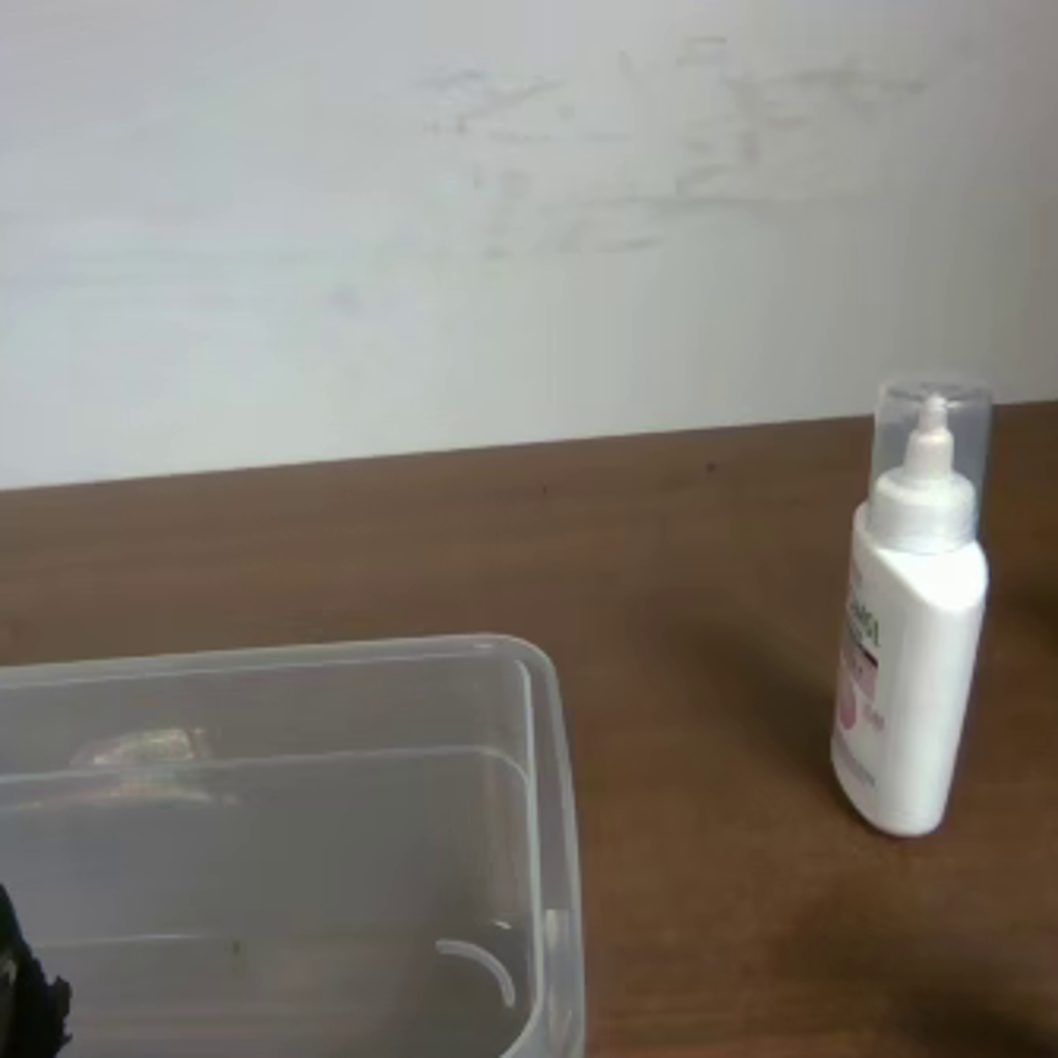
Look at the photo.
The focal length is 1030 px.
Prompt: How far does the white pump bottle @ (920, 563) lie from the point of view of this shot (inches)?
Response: 11.1

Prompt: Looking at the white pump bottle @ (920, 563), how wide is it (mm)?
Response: 35

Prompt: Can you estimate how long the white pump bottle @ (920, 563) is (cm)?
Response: 13.7

